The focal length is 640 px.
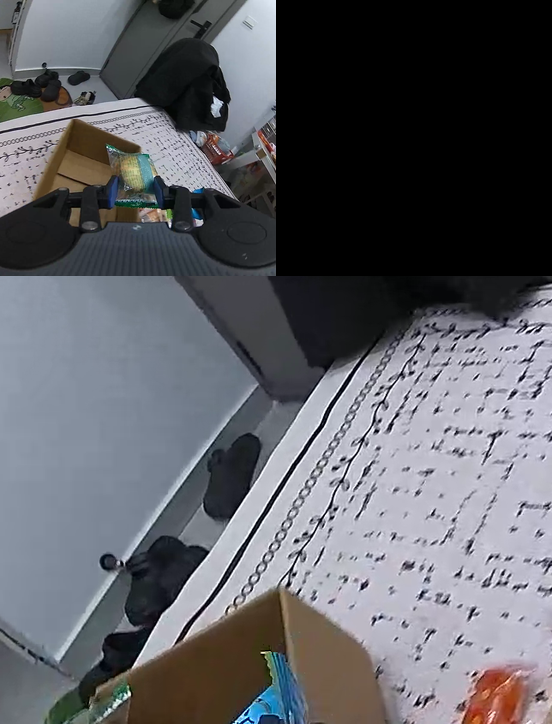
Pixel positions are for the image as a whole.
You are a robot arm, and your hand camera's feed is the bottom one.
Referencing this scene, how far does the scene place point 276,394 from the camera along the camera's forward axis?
175.8 centimetres

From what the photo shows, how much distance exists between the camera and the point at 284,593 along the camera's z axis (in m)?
0.315

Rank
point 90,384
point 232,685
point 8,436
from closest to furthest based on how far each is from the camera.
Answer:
point 232,685 < point 8,436 < point 90,384

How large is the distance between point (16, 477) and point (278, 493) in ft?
3.148

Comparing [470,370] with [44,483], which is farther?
[44,483]

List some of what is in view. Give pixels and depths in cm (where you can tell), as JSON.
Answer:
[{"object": "thin blue packet", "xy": [272, 704]}, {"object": "box", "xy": [320, 675], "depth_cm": 29.3}]

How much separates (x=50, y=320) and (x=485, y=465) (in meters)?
1.205

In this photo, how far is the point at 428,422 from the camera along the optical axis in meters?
0.487

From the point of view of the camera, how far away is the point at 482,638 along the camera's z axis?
34.0cm

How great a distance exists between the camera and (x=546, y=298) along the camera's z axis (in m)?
0.500

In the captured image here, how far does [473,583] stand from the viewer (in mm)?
369

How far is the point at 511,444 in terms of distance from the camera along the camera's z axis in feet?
1.386

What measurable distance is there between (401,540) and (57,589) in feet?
3.741

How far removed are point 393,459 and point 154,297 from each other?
47.50 inches

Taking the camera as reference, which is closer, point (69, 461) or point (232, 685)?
point (232, 685)

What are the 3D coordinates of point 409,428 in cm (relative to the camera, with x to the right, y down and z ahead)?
(10.5, -5.8, 49.9)

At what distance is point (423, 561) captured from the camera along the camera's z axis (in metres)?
0.403

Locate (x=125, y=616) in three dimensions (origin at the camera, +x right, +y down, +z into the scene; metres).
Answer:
(-0.354, 0.268, 1.457)
